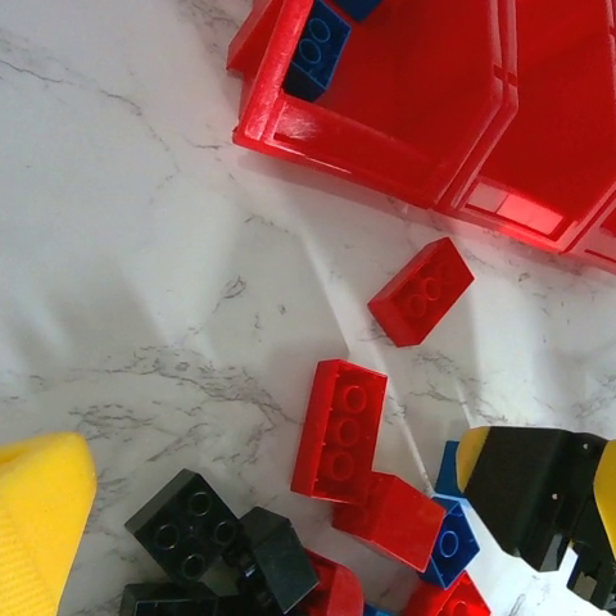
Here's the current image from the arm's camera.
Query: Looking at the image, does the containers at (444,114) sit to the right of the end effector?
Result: Yes
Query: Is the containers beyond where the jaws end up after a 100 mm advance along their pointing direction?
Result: Yes
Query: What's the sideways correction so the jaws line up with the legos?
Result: It's 2 mm to the left.
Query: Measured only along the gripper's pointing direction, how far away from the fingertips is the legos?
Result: 112 mm from the fingertips.
